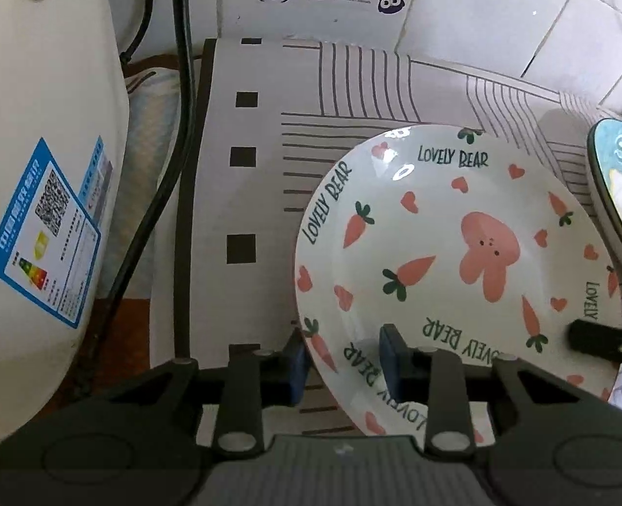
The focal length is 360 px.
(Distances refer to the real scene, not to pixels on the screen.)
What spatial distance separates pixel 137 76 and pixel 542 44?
13.87 inches

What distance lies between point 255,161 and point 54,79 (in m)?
0.127

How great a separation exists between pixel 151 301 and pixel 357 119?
167 mm

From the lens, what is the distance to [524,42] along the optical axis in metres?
0.257

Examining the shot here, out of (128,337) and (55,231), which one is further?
(128,337)

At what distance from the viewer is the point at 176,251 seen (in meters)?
0.177

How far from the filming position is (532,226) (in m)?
0.203

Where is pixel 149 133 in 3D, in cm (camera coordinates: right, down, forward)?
(-10.3, -7.6, 21.0)

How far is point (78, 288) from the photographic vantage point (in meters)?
0.126

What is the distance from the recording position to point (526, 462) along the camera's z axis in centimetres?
4.9

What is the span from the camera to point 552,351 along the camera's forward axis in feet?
0.557

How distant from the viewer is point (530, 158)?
0.663 feet

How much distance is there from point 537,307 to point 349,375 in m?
0.123

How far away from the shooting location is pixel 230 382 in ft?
0.287

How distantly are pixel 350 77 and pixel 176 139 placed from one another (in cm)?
13.5

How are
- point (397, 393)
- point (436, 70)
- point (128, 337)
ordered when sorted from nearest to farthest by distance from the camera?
1. point (397, 393)
2. point (128, 337)
3. point (436, 70)

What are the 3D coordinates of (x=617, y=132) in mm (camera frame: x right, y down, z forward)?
(287, -122, 246)

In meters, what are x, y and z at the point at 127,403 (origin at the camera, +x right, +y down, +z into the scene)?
(-0.046, 0.036, 0.077)

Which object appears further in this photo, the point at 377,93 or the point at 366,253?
the point at 377,93

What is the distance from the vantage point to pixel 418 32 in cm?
25.4

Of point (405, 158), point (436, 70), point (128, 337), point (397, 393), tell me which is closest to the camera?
point (397, 393)

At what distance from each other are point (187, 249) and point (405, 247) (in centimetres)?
11.2

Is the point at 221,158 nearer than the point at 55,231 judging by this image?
No
